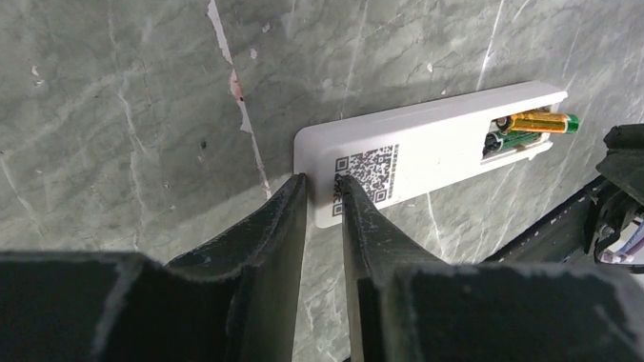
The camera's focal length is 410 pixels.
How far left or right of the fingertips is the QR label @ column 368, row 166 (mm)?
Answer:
Right 16 millimetres.
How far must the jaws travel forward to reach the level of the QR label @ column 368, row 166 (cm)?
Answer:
Approximately 0.7 centimetres.
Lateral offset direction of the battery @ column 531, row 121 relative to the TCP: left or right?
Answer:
Right.
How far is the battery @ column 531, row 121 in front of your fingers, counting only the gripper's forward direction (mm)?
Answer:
Approximately 54 millimetres.
